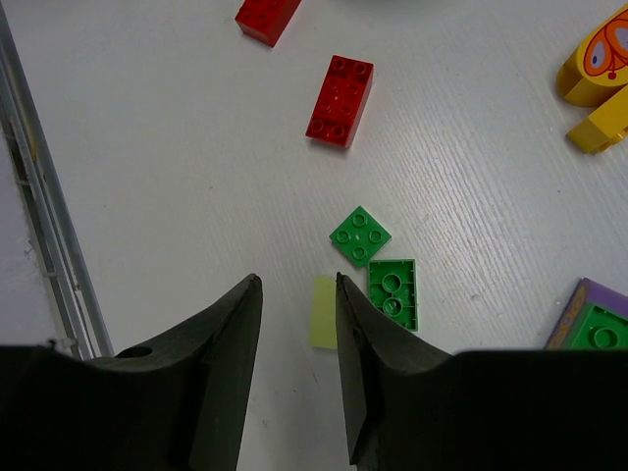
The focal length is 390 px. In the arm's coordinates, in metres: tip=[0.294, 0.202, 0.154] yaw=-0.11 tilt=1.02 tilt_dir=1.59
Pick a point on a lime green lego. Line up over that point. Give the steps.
Lime green lego: pixel (324, 306)
Spot straight below the gripper: (342, 285)
Offset right in the picture: about -0.009 m
Offset up in the picture: about -0.014 m
Picture right, in the arm's axes = (cos(yaw), sin(yaw)) = (cos(-0.11), sin(-0.11)) = (0.994, -0.110)
Picture up, in the arm's axes = (-sin(yaw), cos(yaw)) = (0.110, 0.994)
Move = offset right * picture right + offset up * picture up = -0.009 * (0.994, -0.110) + (-0.014) * (0.110, 0.994) = (-0.010, -0.013) m
Goal = tip + move = (0.294, 0.202) + (-0.010, -0.013) = (0.284, 0.189) m
Distance to move = sqrt((-0.010)^2 + (-0.013)^2) = 0.016 m
Lined up before moving (within 0.02 m)? 0.016 < 0.02, so yes
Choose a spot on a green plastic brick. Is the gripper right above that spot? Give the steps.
Green plastic brick: pixel (358, 237)
Spot straight below the gripper: (342, 285)
Offset right in the picture: about 0.013 m
Offset up in the picture: about 0.033 m
Picture right, in the arm's axes = (cos(yaw), sin(yaw)) = (cos(-0.11), sin(-0.11)) = (0.994, -0.110)
Picture up, in the arm's axes = (-sin(yaw), cos(yaw)) = (0.110, 0.994)
Move = offset right * picture right + offset up * picture up = 0.013 * (0.994, -0.110) + 0.033 * (0.110, 0.994) = (0.017, 0.031) m
Goal = tip + move = (0.294, 0.202) + (0.017, 0.031) = (0.311, 0.233) m
Distance to move = sqrt(0.017^2 + 0.031^2) = 0.035 m
Lined up (within 0.02 m)? 0.035 >= 0.02, so no
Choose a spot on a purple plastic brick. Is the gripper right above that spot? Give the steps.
Purple plastic brick: pixel (590, 291)
Spot straight below the gripper: (342, 285)
Offset right in the picture: about 0.157 m
Offset up in the picture: about -0.003 m
Picture right, in the arm's axes = (cos(yaw), sin(yaw)) = (cos(-0.11), sin(-0.11)) = (0.994, -0.110)
Picture up, in the arm's axes = (-sin(yaw), cos(yaw)) = (0.110, 0.994)
Move = offset right * picture right + offset up * picture up = 0.157 * (0.994, -0.110) + (-0.003) * (0.110, 0.994) = (0.156, -0.020) m
Goal = tip + move = (0.294, 0.202) + (0.156, -0.020) = (0.450, 0.182) m
Distance to move = sqrt(0.156^2 + (-0.020)^2) = 0.157 m
Lined up (within 0.02 m)? 0.157 >= 0.02, so no
